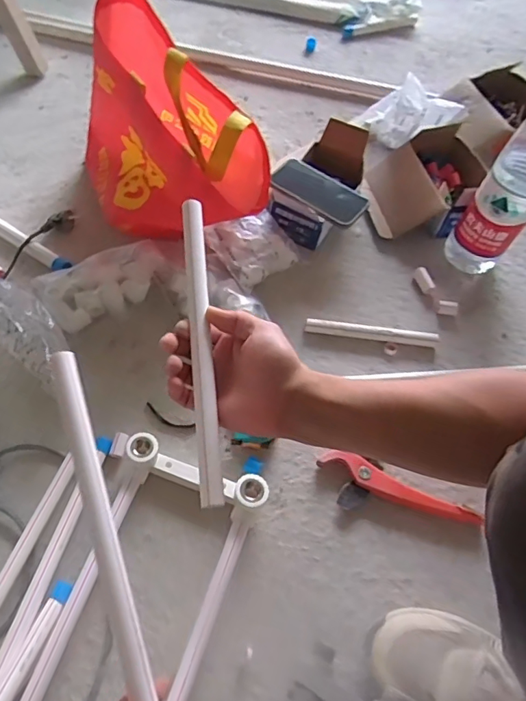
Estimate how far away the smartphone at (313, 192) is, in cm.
81.9
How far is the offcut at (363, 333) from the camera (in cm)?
77.2
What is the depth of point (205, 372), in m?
0.469
